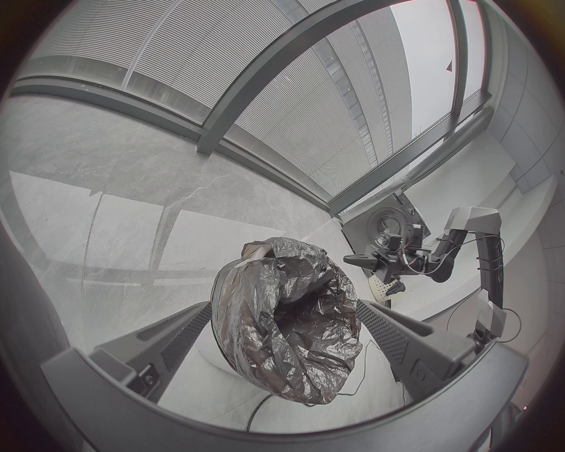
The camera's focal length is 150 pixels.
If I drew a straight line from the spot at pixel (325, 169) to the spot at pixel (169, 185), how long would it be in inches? 43.0 inches
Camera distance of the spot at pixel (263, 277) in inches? 5.4 inches
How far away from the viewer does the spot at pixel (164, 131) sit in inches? 18.5 inches
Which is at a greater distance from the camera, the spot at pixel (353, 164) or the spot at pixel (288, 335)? the spot at pixel (353, 164)
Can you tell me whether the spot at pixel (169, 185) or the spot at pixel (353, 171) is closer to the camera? the spot at pixel (169, 185)
